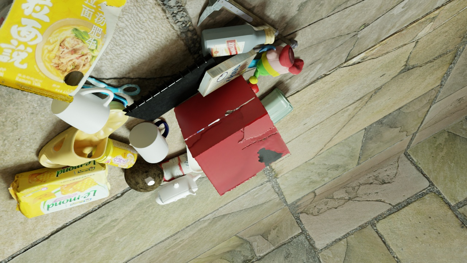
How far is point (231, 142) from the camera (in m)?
0.778
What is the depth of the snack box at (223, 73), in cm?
81.3
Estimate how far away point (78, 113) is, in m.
0.663
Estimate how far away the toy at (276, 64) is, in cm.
86.5
